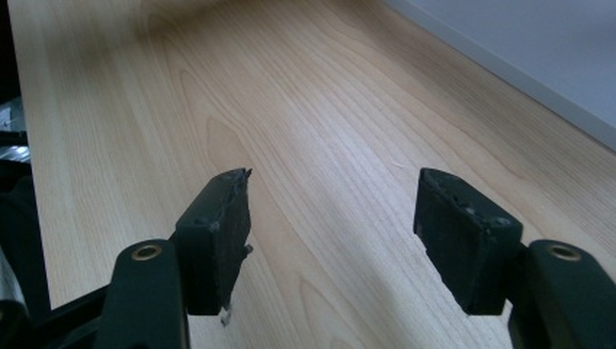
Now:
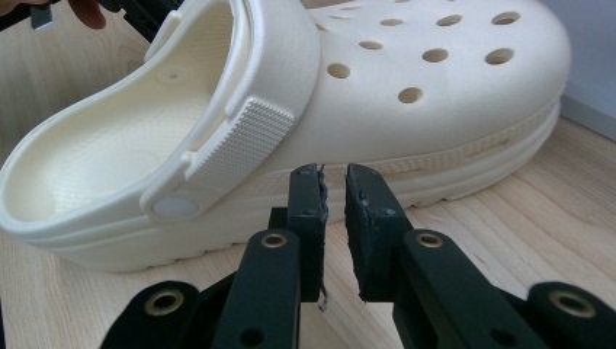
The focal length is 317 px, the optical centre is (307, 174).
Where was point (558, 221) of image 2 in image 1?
[497, 174]
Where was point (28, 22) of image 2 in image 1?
out of view
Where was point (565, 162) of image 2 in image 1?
[514, 129]
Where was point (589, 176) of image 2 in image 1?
[530, 141]
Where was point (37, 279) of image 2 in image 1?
[66, 190]
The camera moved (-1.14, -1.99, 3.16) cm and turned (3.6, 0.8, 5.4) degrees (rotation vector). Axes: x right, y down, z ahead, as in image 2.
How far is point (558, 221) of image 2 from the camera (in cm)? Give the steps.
Match in image 1: (497, 174)
Lens distortion: small
Corrected for the turn = (497, 174) rotated by (-3.6, -0.8, -5.4) degrees = (491, 176)
Shift in x = 491 − 558 = -67 px
Pixels from centre = 491 − 307 = 184 px
Depth = (focal length × move right − pixels from centre × move ahead) / shift = (317 × (-1.14) − 184 × 3.16) / (-67) = (-361.38 − 581.44) / (-67) = -942.82 / (-67) = 14.1 cm
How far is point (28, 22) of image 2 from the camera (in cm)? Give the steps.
Match in image 1: out of view, so can't triangulate
Depth by eye ≈ 33.1 cm
